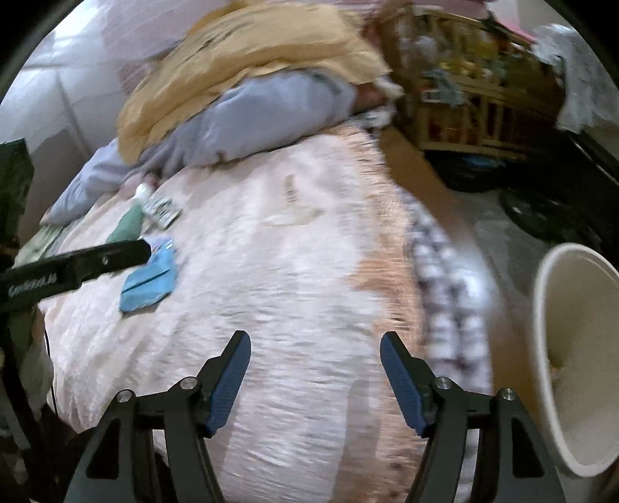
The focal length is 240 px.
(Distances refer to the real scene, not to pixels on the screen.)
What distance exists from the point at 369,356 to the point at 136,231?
0.43 m

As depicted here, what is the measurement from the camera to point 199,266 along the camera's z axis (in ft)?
0.82

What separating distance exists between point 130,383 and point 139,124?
1.878 feet

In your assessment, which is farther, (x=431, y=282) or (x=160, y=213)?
(x=160, y=213)

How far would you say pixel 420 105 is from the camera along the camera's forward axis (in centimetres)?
66.0

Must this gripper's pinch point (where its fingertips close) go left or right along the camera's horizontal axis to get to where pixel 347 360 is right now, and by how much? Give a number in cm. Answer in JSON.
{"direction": "right", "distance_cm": 2.1}

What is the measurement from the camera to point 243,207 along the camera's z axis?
0.30m

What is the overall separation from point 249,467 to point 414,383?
11.1 centimetres

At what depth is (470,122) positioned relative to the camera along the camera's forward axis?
0.66 m

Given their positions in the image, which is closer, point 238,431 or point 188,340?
point 238,431

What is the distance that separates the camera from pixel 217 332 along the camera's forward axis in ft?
0.58

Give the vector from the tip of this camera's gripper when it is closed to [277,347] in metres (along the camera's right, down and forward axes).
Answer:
(-0.024, 0.013, 0.027)

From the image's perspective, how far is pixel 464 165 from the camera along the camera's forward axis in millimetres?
799

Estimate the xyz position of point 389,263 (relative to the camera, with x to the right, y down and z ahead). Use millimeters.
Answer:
(57, -8, 168)

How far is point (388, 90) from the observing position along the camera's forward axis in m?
0.34

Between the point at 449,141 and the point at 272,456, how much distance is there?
1.09 metres

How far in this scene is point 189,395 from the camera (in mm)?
66

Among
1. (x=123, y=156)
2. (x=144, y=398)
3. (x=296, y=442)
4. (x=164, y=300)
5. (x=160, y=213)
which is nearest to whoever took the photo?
(x=144, y=398)

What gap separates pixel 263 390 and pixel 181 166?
0.52m

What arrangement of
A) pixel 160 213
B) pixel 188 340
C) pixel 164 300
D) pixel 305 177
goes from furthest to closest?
pixel 160 213, pixel 305 177, pixel 164 300, pixel 188 340

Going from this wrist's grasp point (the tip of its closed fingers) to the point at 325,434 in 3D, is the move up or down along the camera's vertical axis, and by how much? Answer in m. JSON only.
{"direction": "down", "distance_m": 0.055}

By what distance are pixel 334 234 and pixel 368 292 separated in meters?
0.08

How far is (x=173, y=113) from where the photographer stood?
1.222 ft

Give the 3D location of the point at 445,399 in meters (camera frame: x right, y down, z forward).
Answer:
(0.045, 0.042, 0.063)

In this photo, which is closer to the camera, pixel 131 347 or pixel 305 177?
pixel 131 347

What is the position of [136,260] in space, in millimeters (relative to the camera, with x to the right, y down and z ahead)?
(-124, -10, 136)

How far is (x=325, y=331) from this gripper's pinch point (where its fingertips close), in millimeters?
29
